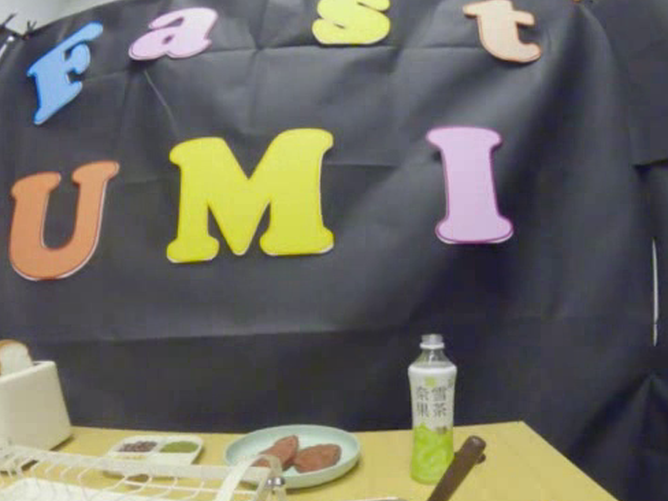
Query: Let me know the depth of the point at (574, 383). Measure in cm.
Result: 81.4 cm
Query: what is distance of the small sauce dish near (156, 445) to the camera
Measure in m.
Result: 0.627 m
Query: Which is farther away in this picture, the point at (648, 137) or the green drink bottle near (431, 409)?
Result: the point at (648, 137)
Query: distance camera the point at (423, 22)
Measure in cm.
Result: 102.4 cm
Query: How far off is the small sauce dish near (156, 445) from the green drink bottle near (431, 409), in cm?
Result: 46.8 cm
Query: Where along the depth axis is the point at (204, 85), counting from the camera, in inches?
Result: 38.6 in
